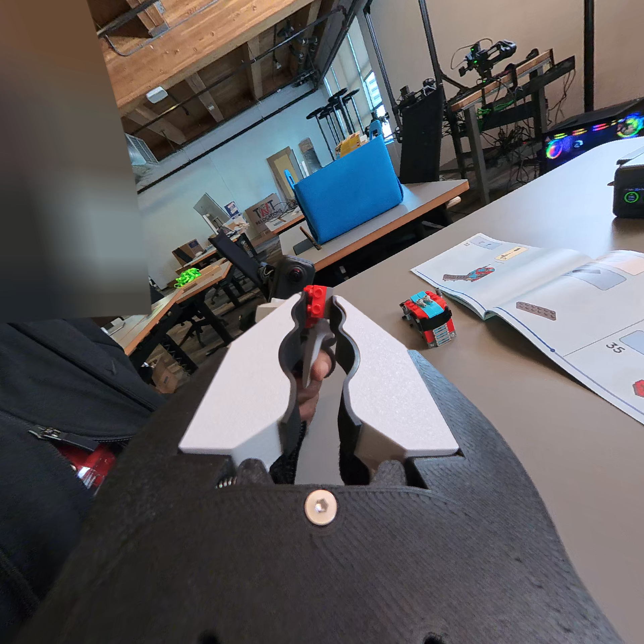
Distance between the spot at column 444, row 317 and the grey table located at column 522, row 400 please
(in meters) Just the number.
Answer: 0.102
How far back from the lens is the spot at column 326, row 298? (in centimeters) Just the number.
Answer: 14.4
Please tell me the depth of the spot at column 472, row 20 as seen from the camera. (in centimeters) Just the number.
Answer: 275.0
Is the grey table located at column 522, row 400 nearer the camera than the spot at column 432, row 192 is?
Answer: yes
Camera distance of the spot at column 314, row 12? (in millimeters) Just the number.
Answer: 4479
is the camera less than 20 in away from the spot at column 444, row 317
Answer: yes
